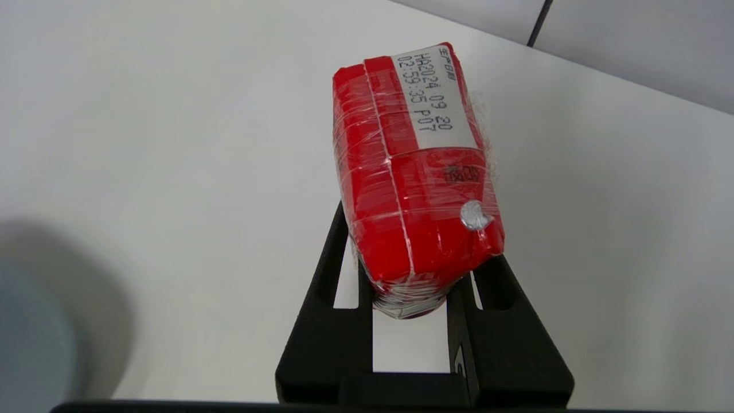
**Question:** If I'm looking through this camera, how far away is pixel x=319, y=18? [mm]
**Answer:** Roughly 262mm

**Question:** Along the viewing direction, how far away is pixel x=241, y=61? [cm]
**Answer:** Roughly 25.3cm

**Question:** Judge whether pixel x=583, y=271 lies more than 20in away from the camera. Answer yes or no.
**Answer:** No

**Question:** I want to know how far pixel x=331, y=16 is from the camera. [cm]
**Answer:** Roughly 26.2cm

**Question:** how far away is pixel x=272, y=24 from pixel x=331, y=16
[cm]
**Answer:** Roughly 4.3cm

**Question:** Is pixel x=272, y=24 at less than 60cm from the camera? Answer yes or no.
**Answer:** Yes

